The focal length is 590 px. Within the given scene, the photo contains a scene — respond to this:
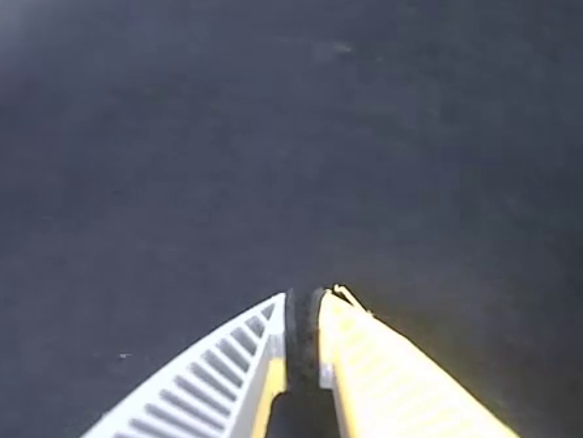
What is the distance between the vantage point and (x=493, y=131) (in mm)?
133

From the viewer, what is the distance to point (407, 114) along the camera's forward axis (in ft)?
0.434

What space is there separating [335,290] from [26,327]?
0.068 m

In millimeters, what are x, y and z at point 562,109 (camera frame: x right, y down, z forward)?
(62, -25, 134)

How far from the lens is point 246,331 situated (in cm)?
11.3

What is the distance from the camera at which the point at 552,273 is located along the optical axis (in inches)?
5.35

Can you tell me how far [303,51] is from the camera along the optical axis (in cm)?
13.1

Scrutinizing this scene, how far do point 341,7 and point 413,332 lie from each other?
0.075m

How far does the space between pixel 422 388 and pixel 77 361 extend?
0.255 feet

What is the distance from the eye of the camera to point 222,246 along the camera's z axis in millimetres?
133

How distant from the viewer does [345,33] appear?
0.429 feet

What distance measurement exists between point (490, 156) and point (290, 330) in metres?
0.060

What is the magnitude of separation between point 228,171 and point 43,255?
0.143 ft

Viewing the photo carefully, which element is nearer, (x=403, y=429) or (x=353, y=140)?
(x=403, y=429)

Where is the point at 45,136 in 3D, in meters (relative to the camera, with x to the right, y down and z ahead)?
(-0.053, -0.018, 0.131)

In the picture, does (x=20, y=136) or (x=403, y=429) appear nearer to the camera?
(x=403, y=429)

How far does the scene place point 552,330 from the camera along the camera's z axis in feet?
0.449

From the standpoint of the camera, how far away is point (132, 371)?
0.441 feet

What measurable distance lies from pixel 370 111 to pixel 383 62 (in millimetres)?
11

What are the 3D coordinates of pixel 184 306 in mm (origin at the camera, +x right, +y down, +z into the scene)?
(-24, 20, 134)

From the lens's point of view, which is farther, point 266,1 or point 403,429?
point 266,1
